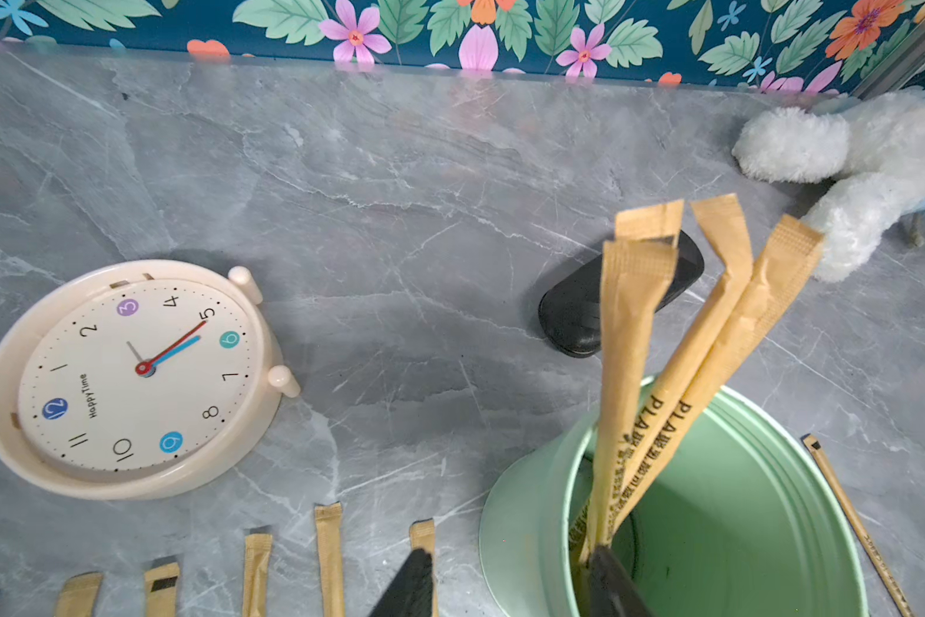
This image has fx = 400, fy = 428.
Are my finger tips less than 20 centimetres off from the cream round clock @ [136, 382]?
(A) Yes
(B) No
(B)
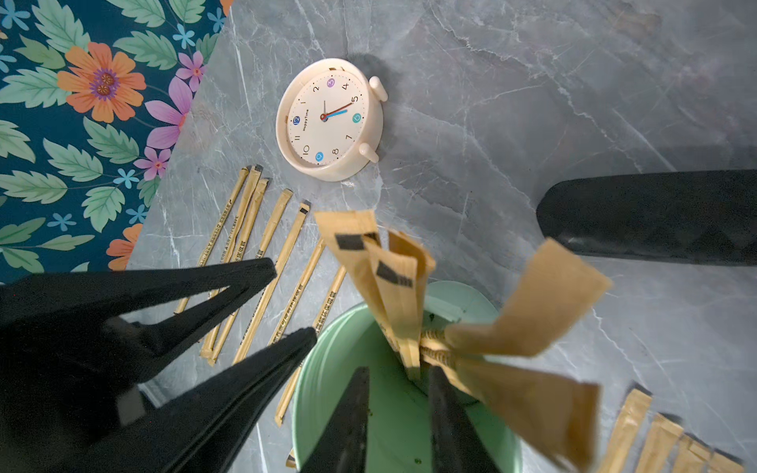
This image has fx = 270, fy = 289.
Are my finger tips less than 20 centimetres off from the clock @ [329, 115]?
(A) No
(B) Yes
(A)
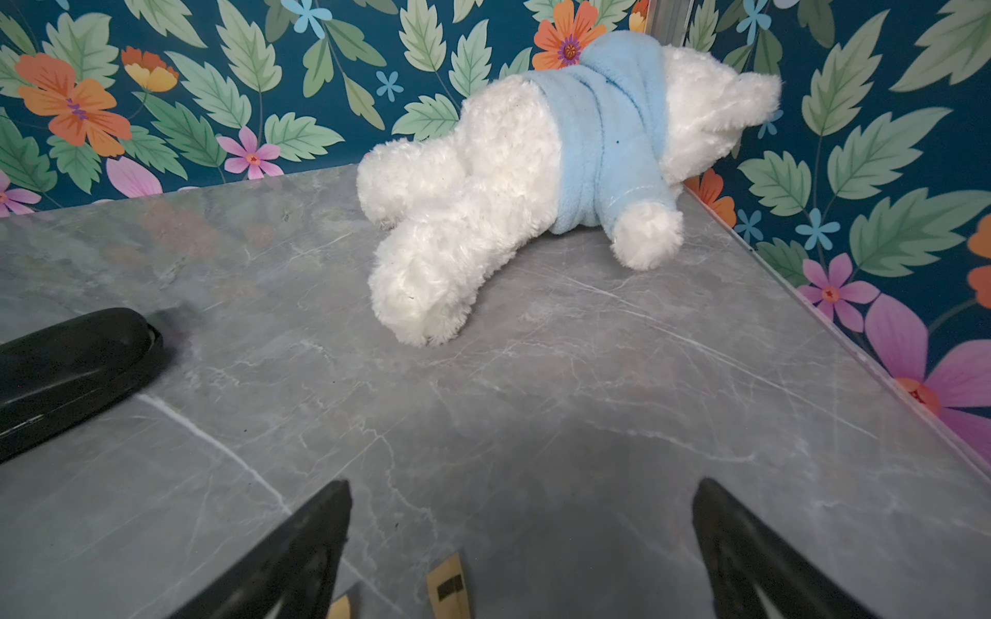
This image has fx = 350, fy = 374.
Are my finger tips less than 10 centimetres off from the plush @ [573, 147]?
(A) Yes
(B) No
(B)
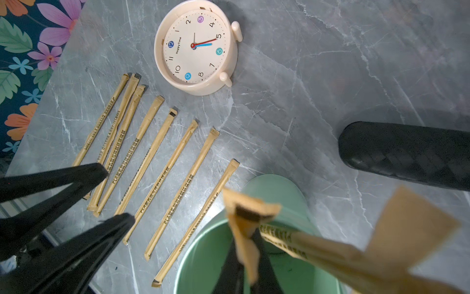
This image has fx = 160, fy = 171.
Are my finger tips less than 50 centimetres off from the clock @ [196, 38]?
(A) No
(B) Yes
(B)
